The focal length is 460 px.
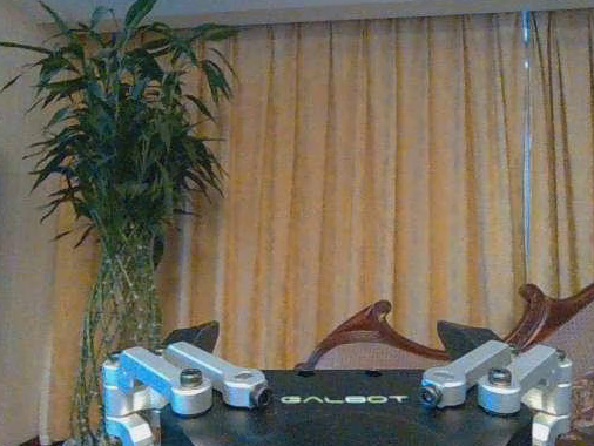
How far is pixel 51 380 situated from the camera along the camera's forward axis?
253.6 cm

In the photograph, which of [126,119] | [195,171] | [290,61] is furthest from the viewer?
[290,61]

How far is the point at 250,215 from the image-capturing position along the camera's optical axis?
97.53 inches

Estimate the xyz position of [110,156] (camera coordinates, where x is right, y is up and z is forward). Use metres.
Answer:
(-0.694, 0.248, 1.737)

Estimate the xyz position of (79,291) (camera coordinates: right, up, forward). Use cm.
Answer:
(-120.4, -38.0, 257.1)

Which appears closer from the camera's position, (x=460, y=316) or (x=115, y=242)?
(x=115, y=242)

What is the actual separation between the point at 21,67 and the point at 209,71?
1.031 meters

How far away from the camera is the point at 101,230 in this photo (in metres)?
1.815

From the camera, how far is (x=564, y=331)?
1.683m

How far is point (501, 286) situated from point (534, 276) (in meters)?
0.164

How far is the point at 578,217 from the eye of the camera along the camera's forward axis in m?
2.223

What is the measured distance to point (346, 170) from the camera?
241.1 centimetres

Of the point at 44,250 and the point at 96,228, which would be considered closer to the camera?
the point at 96,228

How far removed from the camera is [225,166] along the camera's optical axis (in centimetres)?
251.9

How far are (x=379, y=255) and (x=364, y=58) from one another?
1.053 metres

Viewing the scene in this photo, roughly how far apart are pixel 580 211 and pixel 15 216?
110.48 inches

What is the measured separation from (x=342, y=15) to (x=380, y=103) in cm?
50.0

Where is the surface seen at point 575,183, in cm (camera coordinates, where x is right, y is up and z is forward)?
(137.6, 19.4, 224.0)

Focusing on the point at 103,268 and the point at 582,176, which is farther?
the point at 582,176

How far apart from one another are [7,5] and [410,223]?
7.397 ft

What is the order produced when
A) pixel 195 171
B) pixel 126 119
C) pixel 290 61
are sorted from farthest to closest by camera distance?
pixel 290 61
pixel 195 171
pixel 126 119

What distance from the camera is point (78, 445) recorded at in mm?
1742

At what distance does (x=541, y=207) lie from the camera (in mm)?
2224
